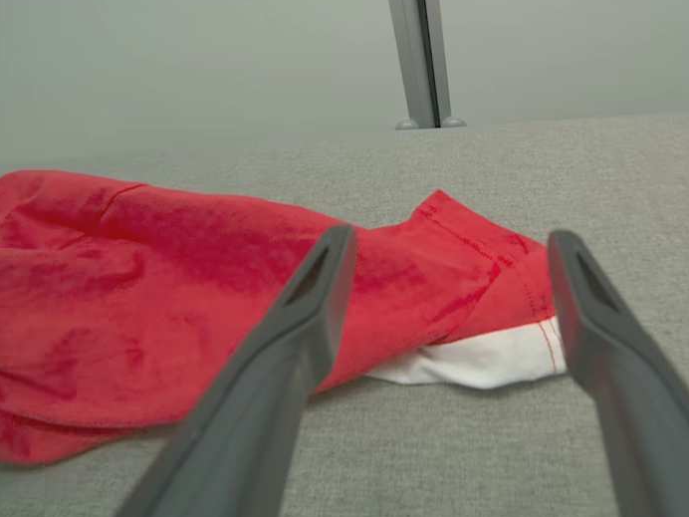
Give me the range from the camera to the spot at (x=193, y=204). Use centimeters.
around 26.6 centimeters
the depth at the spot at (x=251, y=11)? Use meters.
around 0.682 meters
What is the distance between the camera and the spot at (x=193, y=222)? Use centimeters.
around 26.7 centimeters
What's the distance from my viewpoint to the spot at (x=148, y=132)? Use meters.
around 0.859 meters
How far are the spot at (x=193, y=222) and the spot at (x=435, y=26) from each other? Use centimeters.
around 50.0 centimeters
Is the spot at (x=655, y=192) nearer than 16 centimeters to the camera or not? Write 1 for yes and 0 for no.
0
